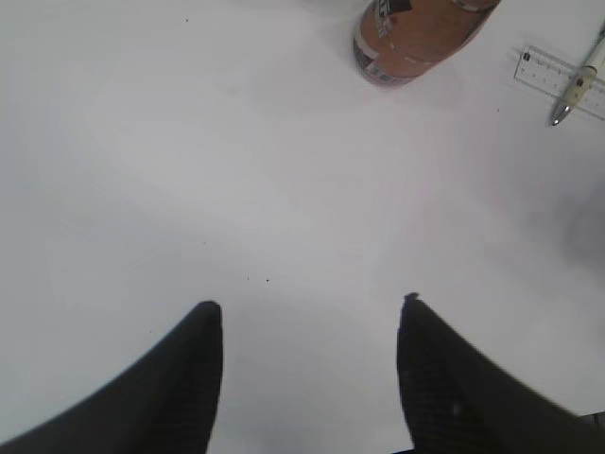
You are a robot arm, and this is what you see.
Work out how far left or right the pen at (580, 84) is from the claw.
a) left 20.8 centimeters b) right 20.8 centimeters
b
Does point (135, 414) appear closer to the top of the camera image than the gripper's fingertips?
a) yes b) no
b
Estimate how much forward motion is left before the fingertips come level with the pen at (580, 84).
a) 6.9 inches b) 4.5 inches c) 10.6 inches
c
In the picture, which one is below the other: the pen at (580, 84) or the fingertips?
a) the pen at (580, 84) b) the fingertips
b
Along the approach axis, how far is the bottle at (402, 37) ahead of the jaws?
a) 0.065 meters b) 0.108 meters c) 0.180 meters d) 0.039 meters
c
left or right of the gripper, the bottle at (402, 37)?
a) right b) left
a
